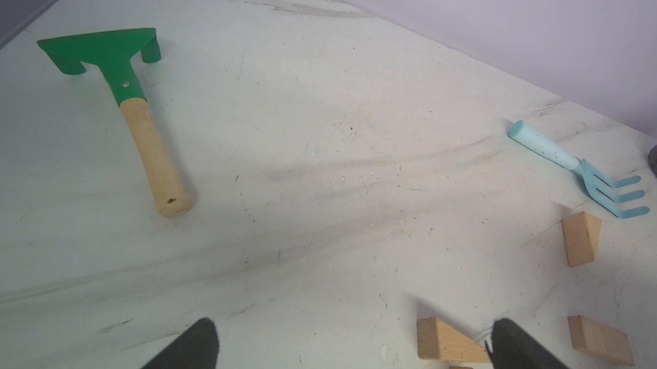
1. With respect to the gripper, is the green-headed hammer seen at (112, 61) located on the left or on the right? Return JSON.
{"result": "left"}
2. State the up/down offset of the green-headed hammer seen at (112, 61) from the gripper's pointing line in the gripper's frame. (Unit: inches) Return JSON. Positive means down.
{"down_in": -2.6}
3. How far ahead of your fingertips is the green-headed hammer seen at (112, 61), counting only the way the gripper faces? (Unit: inches) Return JSON.
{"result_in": 6.5}
